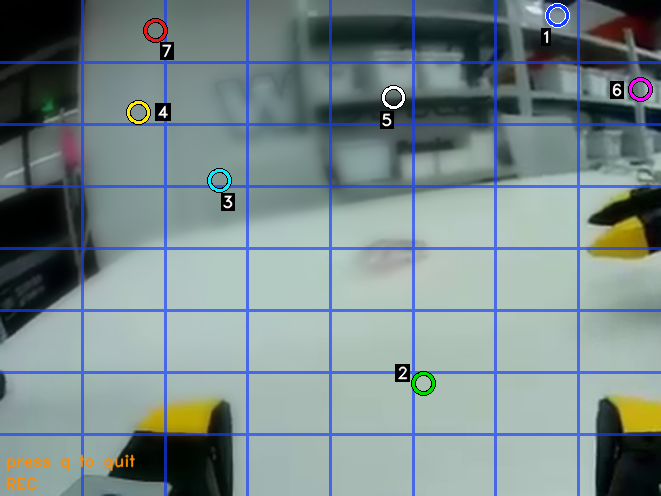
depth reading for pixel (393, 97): 2.2 m
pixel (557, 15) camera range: 2.2 m
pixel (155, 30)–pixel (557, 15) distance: 3.3 m
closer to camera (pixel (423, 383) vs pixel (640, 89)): pixel (423, 383)
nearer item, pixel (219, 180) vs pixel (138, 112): pixel (219, 180)
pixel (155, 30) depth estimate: 2.4 m
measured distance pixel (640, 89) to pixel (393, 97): 2.6 m
